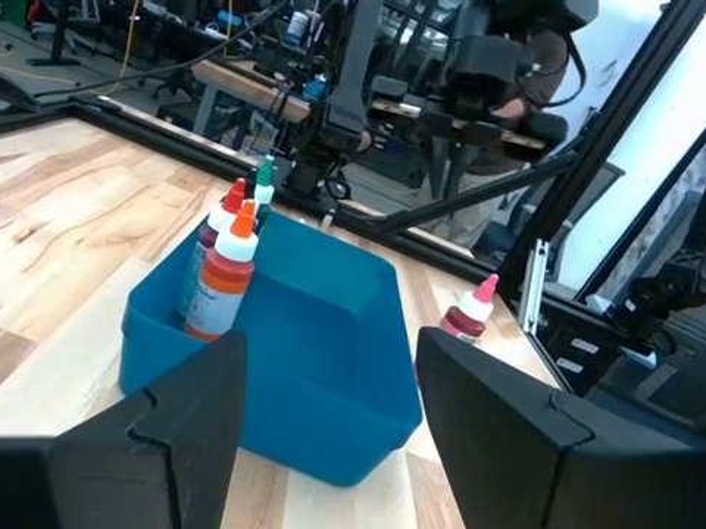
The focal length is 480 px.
Measured against the claw, the orange bottle at (x=225, y=274) lies left.
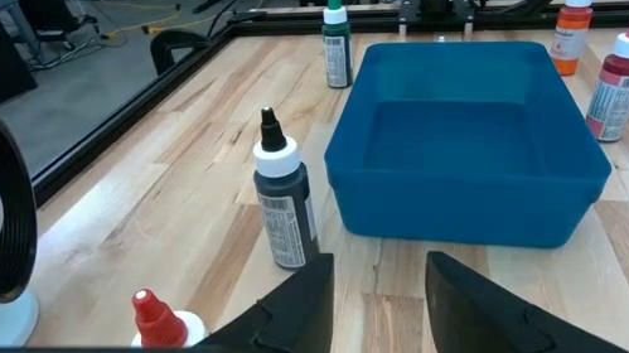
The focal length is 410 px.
Measured against the claw, the dark bottle at (x=280, y=177) lies left.
